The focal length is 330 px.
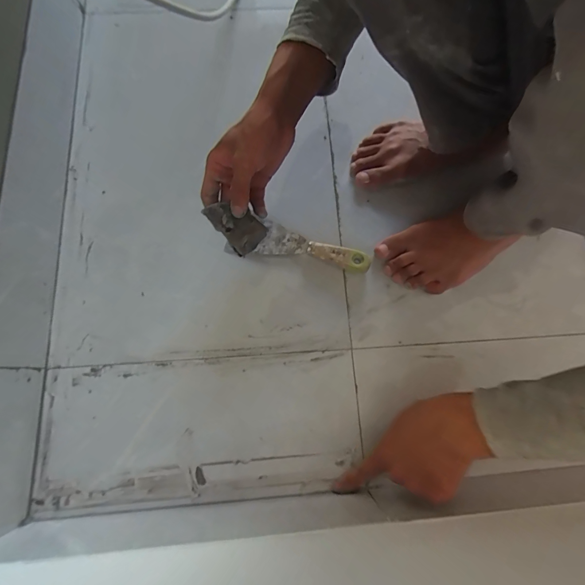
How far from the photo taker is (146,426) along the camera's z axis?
1.374 feet

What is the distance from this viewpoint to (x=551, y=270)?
0.482 meters

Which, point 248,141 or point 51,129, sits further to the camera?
point 51,129

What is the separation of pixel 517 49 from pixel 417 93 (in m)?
0.090

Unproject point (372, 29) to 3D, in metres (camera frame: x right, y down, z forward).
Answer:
(0.069, -0.229, 0.287)

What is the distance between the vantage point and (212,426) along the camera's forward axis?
0.417m

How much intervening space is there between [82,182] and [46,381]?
0.954ft

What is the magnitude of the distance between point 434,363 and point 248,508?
0.295m

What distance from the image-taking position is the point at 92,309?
45.0 centimetres

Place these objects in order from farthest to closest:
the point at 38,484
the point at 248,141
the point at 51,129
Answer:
the point at 51,129 → the point at 38,484 → the point at 248,141

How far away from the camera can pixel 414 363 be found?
443mm

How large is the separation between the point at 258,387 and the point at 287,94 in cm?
34.8

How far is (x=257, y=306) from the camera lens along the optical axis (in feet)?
1.497

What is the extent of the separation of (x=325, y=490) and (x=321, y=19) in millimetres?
534

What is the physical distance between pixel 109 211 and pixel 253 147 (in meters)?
0.268

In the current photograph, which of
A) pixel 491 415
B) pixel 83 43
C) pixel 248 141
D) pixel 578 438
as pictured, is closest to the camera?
pixel 578 438

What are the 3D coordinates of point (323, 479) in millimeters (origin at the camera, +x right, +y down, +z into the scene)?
(38, 229, 404)

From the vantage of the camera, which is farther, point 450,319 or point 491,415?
point 450,319

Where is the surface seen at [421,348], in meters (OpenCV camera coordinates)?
(0.175, 0.076, 0.448)

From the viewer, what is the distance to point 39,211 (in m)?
0.440

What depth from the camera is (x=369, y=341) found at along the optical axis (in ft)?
1.469

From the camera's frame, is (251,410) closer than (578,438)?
No

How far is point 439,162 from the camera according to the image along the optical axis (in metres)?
0.460
